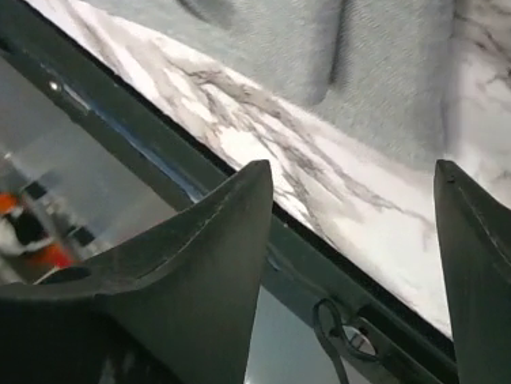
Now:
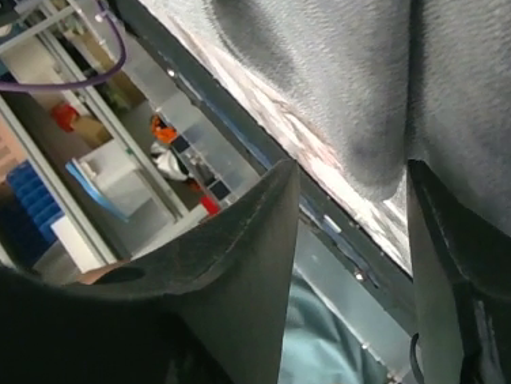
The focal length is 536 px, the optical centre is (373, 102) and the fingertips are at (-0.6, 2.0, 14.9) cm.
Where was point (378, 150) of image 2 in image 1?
[318, 49]
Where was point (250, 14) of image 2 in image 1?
out of view
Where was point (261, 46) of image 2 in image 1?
out of view
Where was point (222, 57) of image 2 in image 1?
[136, 40]
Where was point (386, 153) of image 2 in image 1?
[324, 51]
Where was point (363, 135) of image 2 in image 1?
[307, 35]
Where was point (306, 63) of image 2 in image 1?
[248, 1]
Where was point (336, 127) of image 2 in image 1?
[277, 46]
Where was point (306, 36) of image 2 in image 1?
out of view
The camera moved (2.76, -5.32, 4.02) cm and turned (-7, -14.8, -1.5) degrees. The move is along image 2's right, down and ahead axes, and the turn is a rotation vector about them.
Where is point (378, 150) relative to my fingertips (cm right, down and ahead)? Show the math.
Match in image 1: (318, 49)
Lens distortion: small
With the camera's turn undone = (318, 49) rotated by (7, 14.8, 1.5) degrees = (460, -19)
Parallax in y = -19 - 150 = -169 px
Pixels from centre = -19 - 102 = -121 px
Depth = (focal length · move down - pixels from centre · move ahead) / parallax = (536 · (-5.32) - (-121) · 4.02) / (-169) = (-2851.52 - (-486.42)) / (-169) = -2365.1 / (-169) = 14.0 cm
Right of the camera = (x - centre x) · depth / focal length = (378 - 373) · 14.0 / 536 = 0.1 cm
Down from the camera = (y - centre y) · depth / focal length = (150 - 102) · 14.0 / 536 = 1.3 cm
From the fingertips = (right, down, depth) - fingertips = (0.1, 1.3, 14.0) - (-0.6, 2.0, 14.9) = (0.7, -0.7, -0.9) cm
Would closing now pinch that exact spot? maybe
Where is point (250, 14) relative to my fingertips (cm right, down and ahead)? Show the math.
Match in image 1: out of view, so can't triangulate
Depth by eye ≈ 17.8 cm
Right of the camera = (x - centre x) · depth / focal length = (250 - 373) · 17.8 / 536 = -4.1 cm
Down from the camera = (y - centre y) · depth / focal length = (14 - 102) · 17.8 / 536 = -2.9 cm
From the fingertips = (right, down, depth) - fingertips = (-4.1, -2.9, 17.8) - (-0.6, 2.0, 14.9) = (-3.5, -4.9, 2.9) cm
Would closing now pinch that exact spot? no
